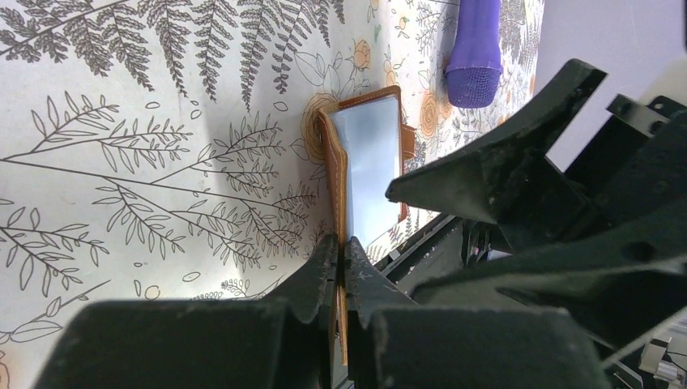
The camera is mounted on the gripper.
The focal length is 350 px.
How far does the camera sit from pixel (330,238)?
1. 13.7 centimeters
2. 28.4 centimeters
1
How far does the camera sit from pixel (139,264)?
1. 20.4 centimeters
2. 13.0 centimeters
2
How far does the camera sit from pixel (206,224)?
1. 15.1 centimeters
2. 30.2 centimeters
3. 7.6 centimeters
1
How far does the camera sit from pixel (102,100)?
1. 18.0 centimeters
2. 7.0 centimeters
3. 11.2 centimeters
3
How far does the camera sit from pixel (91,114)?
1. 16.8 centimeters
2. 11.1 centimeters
2
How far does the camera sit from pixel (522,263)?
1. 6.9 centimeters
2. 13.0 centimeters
2
